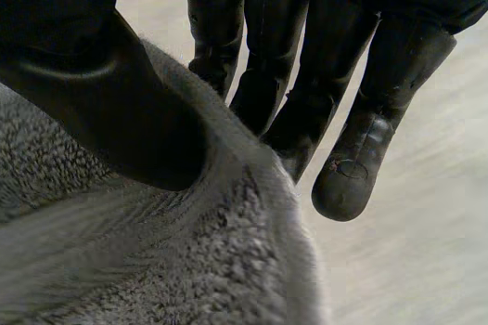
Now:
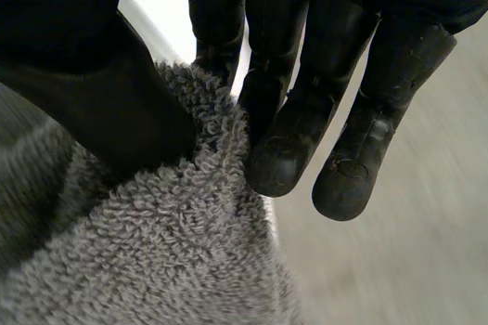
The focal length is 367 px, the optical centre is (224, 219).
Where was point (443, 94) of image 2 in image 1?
out of view
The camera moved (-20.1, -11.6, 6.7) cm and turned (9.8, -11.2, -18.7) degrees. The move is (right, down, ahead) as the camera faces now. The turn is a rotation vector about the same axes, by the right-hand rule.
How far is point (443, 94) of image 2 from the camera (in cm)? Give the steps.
Same point in image 1: out of view, so can't triangulate
Depth by eye ≈ 63.3 cm
